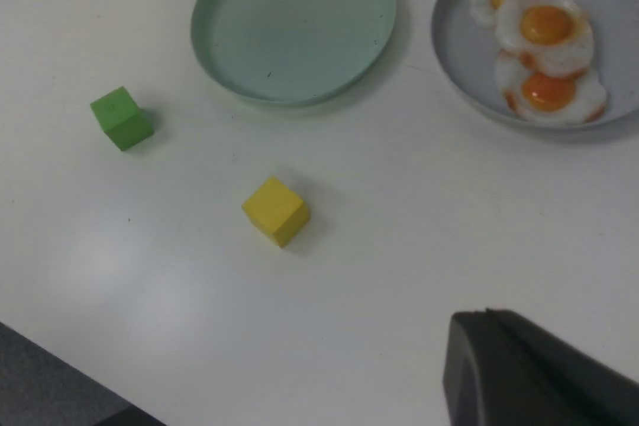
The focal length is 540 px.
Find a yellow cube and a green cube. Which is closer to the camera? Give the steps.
Yellow cube: pixel (274, 207), depth ≈ 40.1 cm
Green cube: pixel (125, 123), depth ≈ 46.1 cm
Depths: 40.1 < 46.1
Closer to the camera: yellow cube
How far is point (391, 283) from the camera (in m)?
0.395
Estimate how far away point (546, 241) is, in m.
0.384
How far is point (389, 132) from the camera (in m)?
0.442
